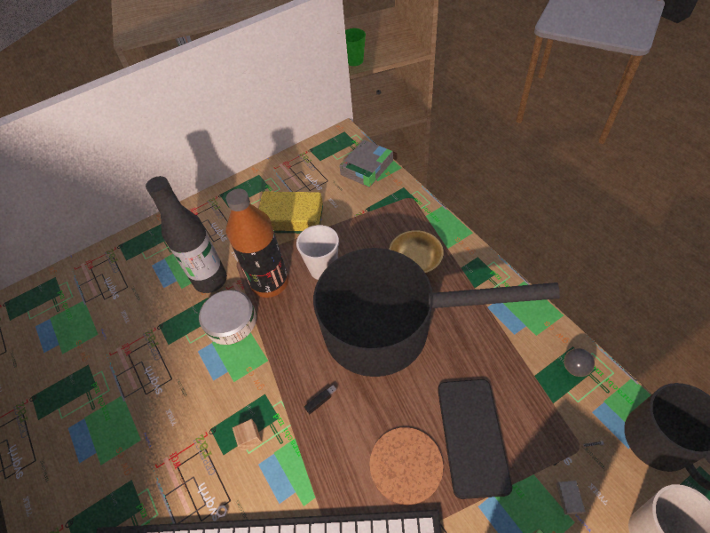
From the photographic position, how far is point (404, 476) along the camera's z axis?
0.646 m

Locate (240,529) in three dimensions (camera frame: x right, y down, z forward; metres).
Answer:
(-0.141, 0.326, 0.612)

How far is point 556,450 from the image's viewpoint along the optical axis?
0.655 m

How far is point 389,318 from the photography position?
0.782 metres

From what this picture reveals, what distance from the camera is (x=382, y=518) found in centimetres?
61.1

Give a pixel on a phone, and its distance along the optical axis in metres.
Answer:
(473, 440), 0.662 metres

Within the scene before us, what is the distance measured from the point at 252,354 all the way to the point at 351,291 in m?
0.186

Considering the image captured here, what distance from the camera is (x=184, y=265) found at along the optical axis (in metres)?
0.776

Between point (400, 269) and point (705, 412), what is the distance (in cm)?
43.3

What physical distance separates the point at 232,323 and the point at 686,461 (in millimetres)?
625

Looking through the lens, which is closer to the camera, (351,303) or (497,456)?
(497,456)

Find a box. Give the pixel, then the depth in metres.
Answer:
(366,163), 0.956 metres

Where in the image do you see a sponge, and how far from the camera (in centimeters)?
(292,210), 88.7 centimeters

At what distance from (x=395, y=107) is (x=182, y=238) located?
1.205 meters

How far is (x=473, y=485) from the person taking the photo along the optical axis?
630mm

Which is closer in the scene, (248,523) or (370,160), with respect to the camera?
(248,523)

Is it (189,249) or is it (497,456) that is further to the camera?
(189,249)

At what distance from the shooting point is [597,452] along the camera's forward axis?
2.132 ft

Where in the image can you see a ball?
[579, 361]

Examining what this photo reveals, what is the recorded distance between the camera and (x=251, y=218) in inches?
27.32

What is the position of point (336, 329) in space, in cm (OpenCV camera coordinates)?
(-2.9, 9.9, 77.8)
